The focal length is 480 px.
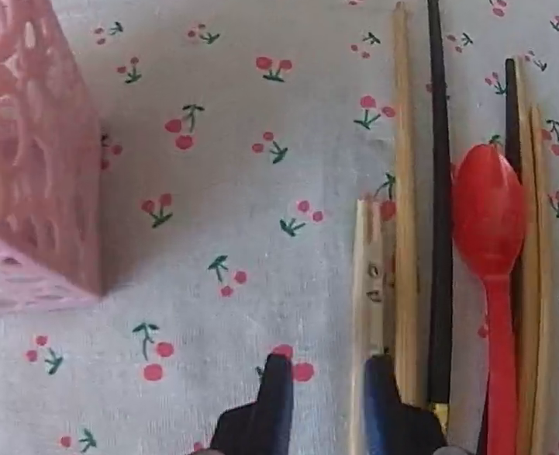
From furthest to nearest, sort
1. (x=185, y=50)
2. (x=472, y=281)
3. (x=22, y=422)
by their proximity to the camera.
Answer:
(x=185, y=50) > (x=472, y=281) > (x=22, y=422)

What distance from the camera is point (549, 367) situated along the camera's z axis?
14.3cm

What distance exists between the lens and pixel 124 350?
140 millimetres

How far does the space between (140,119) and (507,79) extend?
0.151 meters

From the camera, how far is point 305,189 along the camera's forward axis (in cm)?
16.1

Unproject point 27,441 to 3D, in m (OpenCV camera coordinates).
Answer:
(-0.083, 0.067, 0.128)

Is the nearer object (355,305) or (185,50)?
(355,305)

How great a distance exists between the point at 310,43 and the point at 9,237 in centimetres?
13.9

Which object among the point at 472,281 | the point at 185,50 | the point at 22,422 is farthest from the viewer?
the point at 185,50

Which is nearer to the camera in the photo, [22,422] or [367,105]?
[22,422]

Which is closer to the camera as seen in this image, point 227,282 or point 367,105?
point 227,282

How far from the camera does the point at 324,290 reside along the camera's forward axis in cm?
15.0

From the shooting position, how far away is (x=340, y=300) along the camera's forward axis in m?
0.149

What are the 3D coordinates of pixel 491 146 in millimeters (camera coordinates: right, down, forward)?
(75, -30, 156)

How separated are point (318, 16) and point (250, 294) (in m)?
0.117

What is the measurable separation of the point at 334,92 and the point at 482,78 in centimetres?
6.7

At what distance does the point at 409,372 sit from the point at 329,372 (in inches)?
0.99

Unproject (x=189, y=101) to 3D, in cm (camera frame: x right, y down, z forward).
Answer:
(-3.3, -4.6, 16.9)

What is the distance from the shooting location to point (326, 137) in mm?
168

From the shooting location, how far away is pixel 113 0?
0.593 feet

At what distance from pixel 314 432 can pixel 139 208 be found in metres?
0.091

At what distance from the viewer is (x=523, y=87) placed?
0.597 feet

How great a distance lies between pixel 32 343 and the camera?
13.8cm
